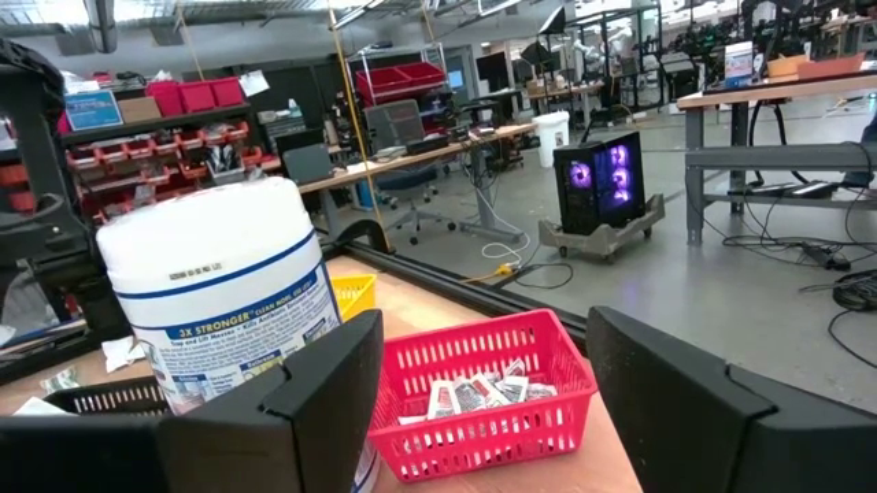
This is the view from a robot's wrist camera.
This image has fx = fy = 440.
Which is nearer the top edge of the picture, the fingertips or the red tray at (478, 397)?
The fingertips.

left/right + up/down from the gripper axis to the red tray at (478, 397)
Right by 19 mm, down by 161 mm.

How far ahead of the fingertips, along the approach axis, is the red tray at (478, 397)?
170 mm.

